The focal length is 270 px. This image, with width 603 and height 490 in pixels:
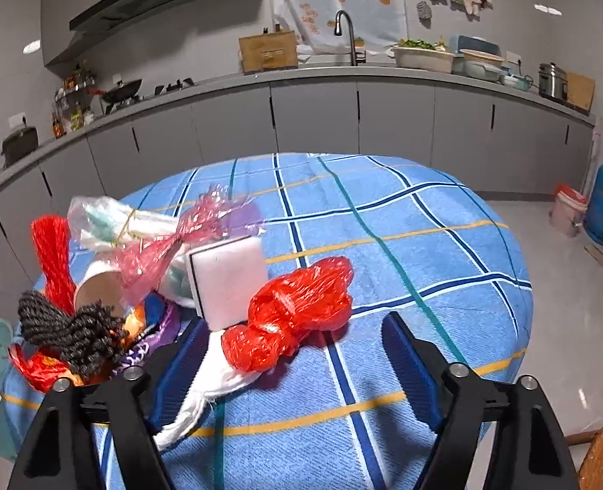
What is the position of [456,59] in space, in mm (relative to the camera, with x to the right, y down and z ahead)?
(948, -1116, 1163)

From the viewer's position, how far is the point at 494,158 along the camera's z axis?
131.1 centimetres

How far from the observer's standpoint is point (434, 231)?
262 mm

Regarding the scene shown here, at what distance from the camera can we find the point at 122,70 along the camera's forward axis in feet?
4.818

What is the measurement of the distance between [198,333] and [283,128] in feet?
4.482

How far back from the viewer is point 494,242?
0.788 ft

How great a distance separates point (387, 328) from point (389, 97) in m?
1.398

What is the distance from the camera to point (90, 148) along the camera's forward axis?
4.315 ft

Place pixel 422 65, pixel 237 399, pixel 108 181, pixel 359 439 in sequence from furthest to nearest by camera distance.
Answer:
pixel 108 181 > pixel 422 65 > pixel 237 399 > pixel 359 439

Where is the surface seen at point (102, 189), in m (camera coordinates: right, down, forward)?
(-1.368, -0.390, 1.487)

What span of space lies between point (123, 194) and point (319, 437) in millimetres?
1905

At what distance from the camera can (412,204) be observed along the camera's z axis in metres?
0.308

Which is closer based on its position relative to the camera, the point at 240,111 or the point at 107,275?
the point at 107,275

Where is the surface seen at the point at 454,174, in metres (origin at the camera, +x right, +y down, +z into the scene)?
(0.912, -0.420, 1.400)

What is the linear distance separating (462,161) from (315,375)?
162.2 cm

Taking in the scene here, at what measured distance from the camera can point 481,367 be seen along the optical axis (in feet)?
0.446

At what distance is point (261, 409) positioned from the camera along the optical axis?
0.461 feet

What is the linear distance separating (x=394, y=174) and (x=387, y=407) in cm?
30.6

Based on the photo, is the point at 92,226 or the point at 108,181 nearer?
the point at 92,226

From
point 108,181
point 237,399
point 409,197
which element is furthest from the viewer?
point 108,181

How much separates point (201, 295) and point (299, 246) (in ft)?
0.412

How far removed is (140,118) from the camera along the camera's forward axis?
4.063 feet

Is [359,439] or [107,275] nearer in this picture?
[359,439]
